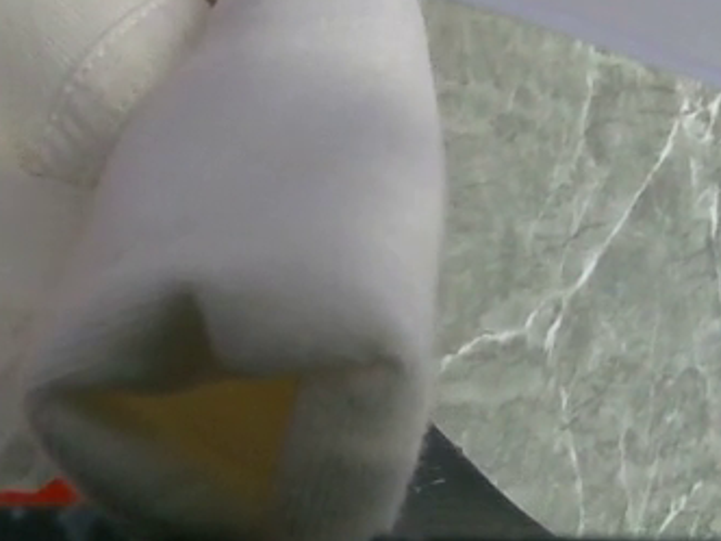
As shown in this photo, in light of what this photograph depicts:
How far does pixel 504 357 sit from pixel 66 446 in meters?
0.339

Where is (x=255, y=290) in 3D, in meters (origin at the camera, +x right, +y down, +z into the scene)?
(-0.010, 0.002, 0.078)

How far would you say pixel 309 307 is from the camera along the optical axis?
7.7cm

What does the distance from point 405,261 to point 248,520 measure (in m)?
0.028

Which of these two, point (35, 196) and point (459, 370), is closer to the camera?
point (35, 196)

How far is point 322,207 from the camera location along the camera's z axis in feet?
0.277

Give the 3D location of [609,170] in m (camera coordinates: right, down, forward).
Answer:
(0.131, -0.053, 0.444)

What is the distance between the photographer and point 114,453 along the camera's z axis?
8.0 cm

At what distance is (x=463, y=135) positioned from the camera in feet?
1.302

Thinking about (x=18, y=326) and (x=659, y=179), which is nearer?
(x=18, y=326)

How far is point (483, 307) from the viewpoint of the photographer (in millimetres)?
398

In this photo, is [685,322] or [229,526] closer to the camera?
[229,526]

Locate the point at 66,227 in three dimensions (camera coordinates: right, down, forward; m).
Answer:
(-0.036, -0.005, 0.104)

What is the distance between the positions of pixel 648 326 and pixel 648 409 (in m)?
0.044

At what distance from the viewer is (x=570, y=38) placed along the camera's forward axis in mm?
435

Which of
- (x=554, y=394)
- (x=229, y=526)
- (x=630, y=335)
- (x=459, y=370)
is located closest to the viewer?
(x=229, y=526)

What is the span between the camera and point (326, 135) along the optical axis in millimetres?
91

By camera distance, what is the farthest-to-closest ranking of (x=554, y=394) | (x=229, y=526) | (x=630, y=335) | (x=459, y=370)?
(x=630, y=335) > (x=554, y=394) > (x=459, y=370) > (x=229, y=526)

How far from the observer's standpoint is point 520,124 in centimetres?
41.5

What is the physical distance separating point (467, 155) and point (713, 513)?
0.833ft

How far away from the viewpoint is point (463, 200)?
395mm

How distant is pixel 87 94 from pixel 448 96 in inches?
12.05

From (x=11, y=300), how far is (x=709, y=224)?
1.482 ft
